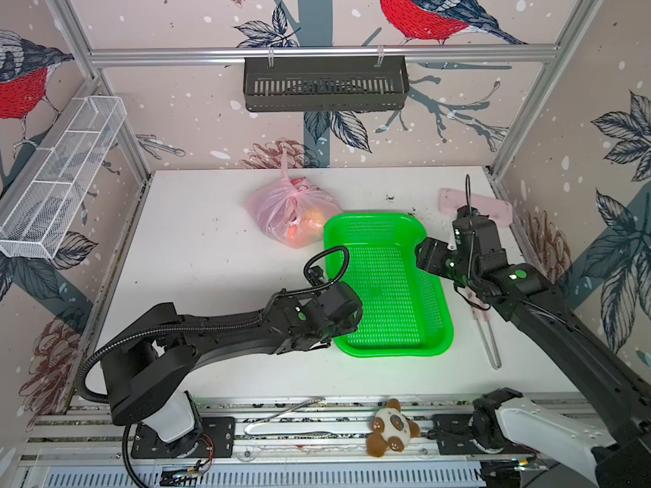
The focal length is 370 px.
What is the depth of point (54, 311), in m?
0.847
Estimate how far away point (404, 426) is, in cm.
73.3
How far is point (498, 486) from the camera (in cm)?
68.7
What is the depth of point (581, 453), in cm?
47.6
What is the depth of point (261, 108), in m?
0.941
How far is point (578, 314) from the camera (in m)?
0.918
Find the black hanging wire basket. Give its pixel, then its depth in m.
(271, 84), 0.974 m
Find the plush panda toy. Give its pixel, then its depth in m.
(391, 428), 0.729 m
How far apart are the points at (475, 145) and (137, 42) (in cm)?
106.7
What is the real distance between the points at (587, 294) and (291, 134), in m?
0.897
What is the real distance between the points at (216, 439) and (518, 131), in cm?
116.3
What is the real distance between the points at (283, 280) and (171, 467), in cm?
46.0
